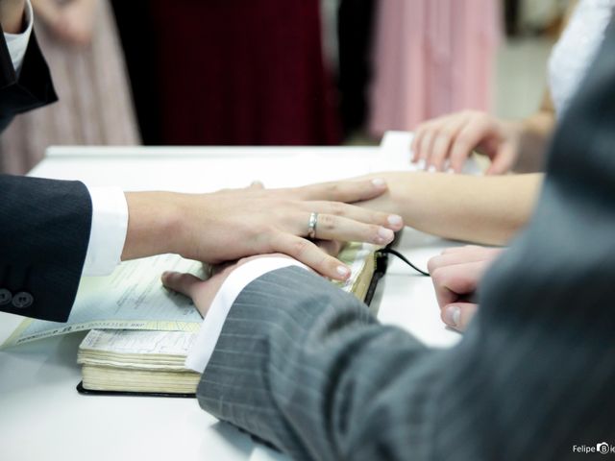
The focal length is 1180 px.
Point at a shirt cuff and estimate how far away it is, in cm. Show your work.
Pixel: (226, 303)
Opposite edges: (185, 367), (271, 256)
Size in the image = √((271 − 185)² + (367 − 256)²) = 140 px
Physical size ≈ 8.9 cm
Distance = focal length × physical size / size in the image = 1180 × 8.9 / 140 = 75.0 cm
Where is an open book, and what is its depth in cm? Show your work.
Pixel: (172, 347)
Opposite edges: (80, 384), (374, 266)
Size in the image = √((374 − 80)² + (384 − 266)²) = 317 px
Physical size ≈ 20.8 cm
Distance = focal length × physical size / size in the image = 1180 × 20.8 / 317 = 77.4 cm
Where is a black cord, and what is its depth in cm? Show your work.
Pixel: (403, 258)
Opposite edges: (382, 248), (430, 276)
Size in the image = √((430 − 382)² + (276 − 248)²) = 56 px
Physical size ≈ 4.3 cm
Distance = focal length × physical size / size in the image = 1180 × 4.3 / 56 = 90.6 cm
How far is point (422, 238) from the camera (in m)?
0.967
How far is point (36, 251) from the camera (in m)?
0.813
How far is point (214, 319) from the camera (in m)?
0.757
